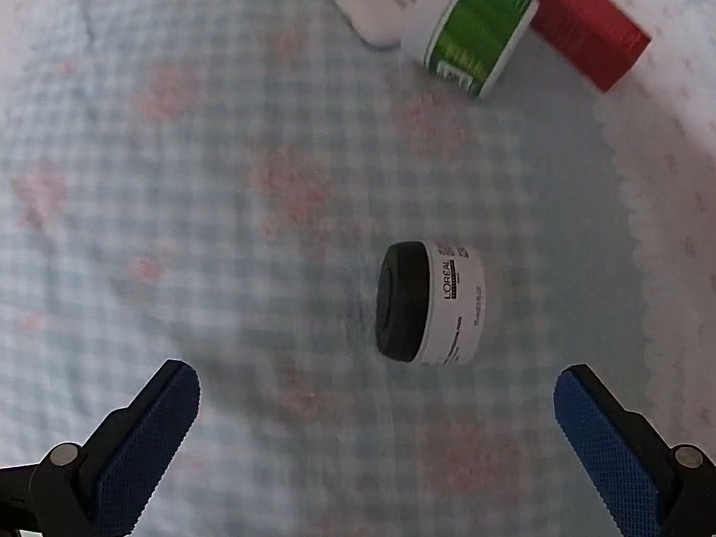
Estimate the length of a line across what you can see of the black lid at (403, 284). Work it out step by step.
Real size ≈ 5.1 cm
Opposite edges: (398, 361), (407, 241)
Size in pixels = sqrt((407 - 398)^2 + (361 - 241)^2) = 120 px
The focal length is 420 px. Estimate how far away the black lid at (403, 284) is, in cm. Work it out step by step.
Depth = focal length * real size / size in pixels = 420 * 5.1 / 120 = 17.9 cm
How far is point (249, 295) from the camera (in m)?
0.20
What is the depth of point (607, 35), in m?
0.22
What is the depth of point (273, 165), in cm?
21.8
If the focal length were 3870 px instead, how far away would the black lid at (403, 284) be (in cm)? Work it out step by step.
Depth = focal length * real size / size in pixels = 3870 * 5.1 / 120 = 164.5 cm
